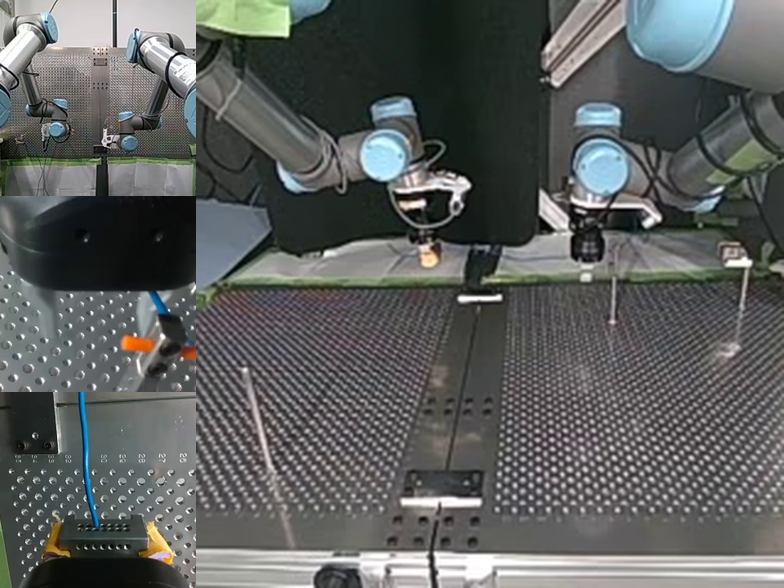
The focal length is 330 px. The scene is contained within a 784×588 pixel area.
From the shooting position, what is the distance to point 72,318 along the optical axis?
0.29 meters

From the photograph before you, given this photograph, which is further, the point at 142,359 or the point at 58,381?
the point at 58,381

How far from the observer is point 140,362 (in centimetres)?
7.5

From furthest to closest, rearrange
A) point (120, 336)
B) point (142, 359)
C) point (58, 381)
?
point (120, 336) → point (58, 381) → point (142, 359)

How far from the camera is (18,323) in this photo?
0.902ft

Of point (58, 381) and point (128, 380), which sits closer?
point (128, 380)

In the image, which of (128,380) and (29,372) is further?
(29,372)

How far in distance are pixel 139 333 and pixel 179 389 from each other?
59mm

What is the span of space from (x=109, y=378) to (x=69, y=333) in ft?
0.17

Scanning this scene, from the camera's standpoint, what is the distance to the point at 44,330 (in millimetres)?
276

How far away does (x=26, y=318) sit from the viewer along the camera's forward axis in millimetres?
283

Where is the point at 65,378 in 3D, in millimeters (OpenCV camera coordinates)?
(-25, 65, 246)

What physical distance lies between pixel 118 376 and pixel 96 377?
18mm

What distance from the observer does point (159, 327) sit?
0.07 m

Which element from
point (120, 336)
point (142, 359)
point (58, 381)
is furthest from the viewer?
point (120, 336)

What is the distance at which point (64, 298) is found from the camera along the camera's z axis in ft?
1.02

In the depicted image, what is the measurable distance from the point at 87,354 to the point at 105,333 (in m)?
0.03

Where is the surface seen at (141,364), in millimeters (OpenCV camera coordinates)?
(10, 16, 74)

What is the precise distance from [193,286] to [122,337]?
12.5 centimetres

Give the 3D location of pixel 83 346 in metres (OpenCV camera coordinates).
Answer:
(-0.012, 0.044, 0.274)

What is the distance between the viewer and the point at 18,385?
0.762 ft

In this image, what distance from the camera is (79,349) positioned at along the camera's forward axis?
0.27 metres
